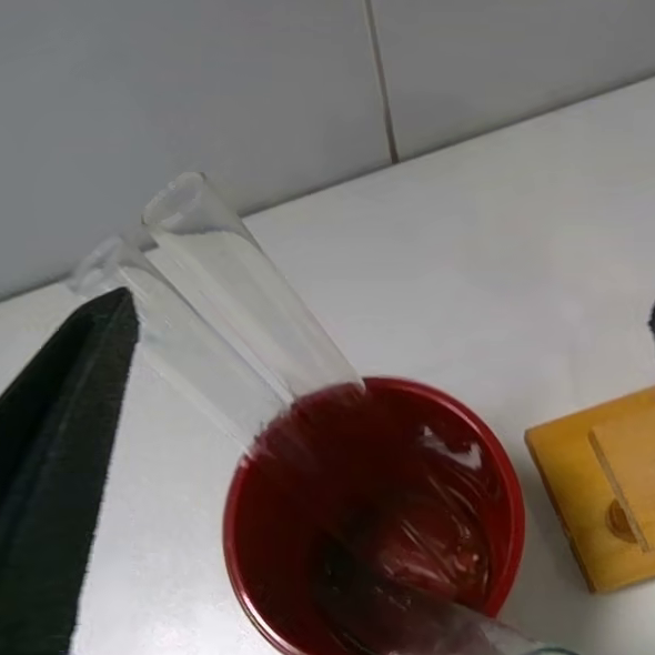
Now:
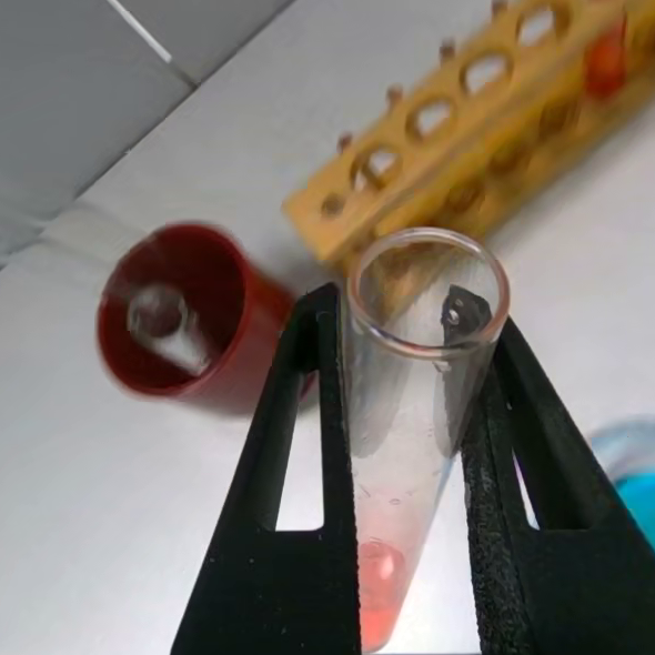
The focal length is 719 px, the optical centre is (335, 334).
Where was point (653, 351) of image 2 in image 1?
out of view
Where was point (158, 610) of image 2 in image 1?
out of view
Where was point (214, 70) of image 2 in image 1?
[425, 151]
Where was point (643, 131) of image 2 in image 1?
out of view
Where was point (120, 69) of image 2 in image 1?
[328, 107]
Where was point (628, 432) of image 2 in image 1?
out of view
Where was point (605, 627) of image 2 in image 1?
on the gripper
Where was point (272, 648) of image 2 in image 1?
on the gripper
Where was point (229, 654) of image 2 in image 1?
on the gripper
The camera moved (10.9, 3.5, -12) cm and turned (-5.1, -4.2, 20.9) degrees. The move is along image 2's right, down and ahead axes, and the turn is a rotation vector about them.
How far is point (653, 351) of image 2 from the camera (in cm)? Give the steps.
In image 1: out of view, so can't triangulate
Depth ~ 31.7 cm
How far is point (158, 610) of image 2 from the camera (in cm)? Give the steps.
In image 1: out of view, so can't triangulate
Depth ~ 37.9 cm
